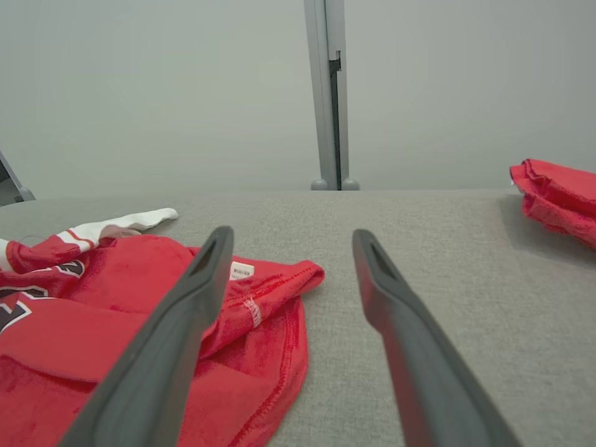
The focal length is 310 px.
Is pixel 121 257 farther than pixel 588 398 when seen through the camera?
Yes

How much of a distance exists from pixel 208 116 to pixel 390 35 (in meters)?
0.393

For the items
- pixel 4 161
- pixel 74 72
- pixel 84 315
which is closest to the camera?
pixel 84 315

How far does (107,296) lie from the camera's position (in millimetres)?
231

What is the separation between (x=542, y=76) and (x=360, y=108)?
300mm

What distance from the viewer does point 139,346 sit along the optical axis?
63 millimetres

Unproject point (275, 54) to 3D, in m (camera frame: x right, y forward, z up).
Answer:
(-0.044, 0.559, 0.317)

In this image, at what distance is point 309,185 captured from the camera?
69.6cm

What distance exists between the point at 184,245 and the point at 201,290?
248 mm

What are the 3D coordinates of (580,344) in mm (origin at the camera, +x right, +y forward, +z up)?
(171, 178, -73)

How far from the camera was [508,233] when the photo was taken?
0.889 feet

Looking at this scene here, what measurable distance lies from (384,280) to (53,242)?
0.982 feet

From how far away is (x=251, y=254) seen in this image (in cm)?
28.4

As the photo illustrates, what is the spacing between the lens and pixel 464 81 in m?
0.516

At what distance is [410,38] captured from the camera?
1.637ft

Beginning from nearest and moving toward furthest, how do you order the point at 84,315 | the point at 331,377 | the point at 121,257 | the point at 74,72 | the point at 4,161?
the point at 331,377 < the point at 84,315 < the point at 121,257 < the point at 74,72 < the point at 4,161

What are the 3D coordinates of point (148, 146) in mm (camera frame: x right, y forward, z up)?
(-368, 733, 190)

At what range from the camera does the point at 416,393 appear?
0.195ft

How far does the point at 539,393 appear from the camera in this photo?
158 millimetres

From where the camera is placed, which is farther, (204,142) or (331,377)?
(204,142)

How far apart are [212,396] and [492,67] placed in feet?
2.000

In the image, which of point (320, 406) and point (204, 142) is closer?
point (320, 406)

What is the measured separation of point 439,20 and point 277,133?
0.346m
